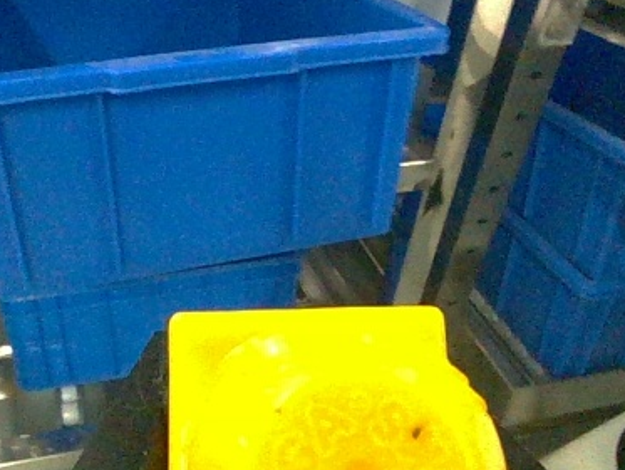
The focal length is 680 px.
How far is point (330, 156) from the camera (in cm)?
49.6
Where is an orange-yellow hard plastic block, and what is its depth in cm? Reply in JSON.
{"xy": [330, 460], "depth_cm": 6.3}
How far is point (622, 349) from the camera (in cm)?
85.1
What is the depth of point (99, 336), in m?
0.926
